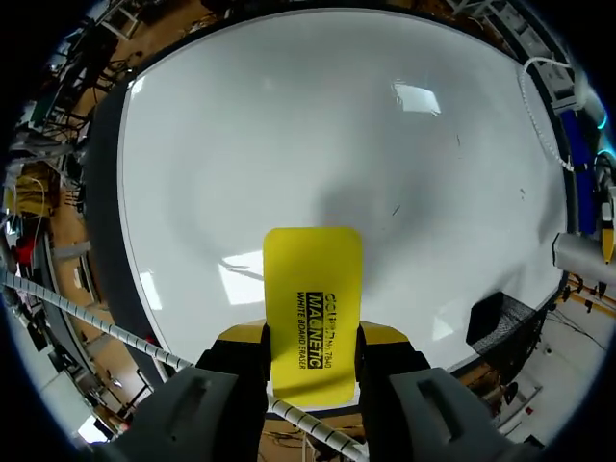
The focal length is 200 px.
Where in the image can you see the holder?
(500, 322)

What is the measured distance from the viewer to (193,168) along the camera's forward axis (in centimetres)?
18.3

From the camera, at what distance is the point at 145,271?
199 millimetres

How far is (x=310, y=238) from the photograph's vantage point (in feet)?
0.30

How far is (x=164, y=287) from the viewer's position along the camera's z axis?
0.657 ft

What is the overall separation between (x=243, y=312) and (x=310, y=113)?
8.65 inches

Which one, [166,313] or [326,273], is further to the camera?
[166,313]

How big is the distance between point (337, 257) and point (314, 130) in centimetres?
14.2

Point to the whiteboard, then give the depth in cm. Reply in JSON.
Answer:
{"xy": [290, 135], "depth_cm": 17.9}

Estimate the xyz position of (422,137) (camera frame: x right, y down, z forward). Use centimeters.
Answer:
(11.7, -10.5, 17.6)

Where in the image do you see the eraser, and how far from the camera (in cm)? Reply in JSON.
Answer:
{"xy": [313, 290], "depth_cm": 8.9}

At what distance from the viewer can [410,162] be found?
0.18 metres

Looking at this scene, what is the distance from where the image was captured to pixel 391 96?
0.559 feet

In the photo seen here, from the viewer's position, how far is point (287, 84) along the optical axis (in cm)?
17.1

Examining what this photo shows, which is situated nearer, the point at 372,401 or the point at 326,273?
the point at 372,401

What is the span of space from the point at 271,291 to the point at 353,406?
282 mm

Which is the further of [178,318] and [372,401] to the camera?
[178,318]

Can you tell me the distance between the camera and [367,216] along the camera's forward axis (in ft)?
0.61

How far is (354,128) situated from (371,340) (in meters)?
0.18

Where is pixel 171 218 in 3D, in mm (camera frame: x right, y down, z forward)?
(-160, -19, 190)
